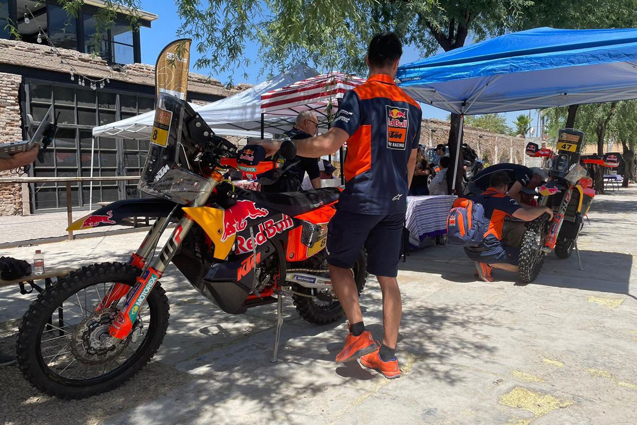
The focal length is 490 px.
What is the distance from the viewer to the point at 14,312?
414cm

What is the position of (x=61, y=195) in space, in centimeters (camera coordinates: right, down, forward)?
(-719, -48, 1375)

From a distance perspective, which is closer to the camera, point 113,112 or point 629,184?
point 113,112

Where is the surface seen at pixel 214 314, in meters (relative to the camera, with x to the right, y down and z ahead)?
(-0.89, 0.87, 4.18)

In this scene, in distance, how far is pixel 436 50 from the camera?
36.4 feet

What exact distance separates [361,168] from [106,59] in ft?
50.2

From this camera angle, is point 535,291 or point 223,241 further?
point 535,291

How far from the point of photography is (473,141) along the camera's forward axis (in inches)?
1273

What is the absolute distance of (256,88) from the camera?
981 cm

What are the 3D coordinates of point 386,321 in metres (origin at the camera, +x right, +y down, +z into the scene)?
(0.42, 0.67, 3.02)

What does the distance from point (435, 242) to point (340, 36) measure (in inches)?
162

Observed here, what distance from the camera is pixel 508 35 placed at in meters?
6.24

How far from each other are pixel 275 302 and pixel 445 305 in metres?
1.85

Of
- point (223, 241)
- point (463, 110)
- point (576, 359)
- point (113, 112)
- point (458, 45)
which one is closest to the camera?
point (223, 241)

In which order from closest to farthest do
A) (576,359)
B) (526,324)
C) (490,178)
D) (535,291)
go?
(576,359) < (526,324) < (535,291) < (490,178)

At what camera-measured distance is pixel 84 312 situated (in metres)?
2.90

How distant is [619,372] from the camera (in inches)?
119

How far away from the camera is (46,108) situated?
13.8 metres

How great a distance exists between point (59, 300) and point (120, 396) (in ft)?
2.15

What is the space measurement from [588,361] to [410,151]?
5.86 ft

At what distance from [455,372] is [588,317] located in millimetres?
1733

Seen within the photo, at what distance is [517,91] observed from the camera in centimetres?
797

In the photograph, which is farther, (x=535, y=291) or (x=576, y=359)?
(x=535, y=291)
